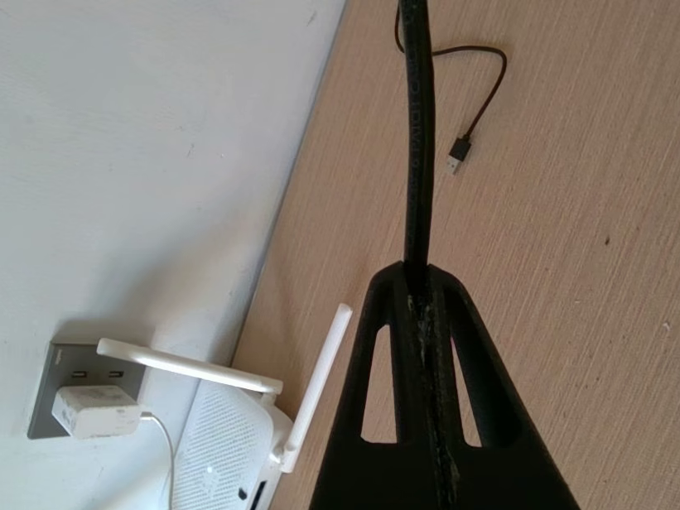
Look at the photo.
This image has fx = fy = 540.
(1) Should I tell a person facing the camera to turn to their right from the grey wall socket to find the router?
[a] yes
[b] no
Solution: [b] no
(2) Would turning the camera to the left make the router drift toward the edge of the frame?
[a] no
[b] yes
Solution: [a] no
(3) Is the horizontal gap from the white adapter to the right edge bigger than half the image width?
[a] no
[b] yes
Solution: [b] yes
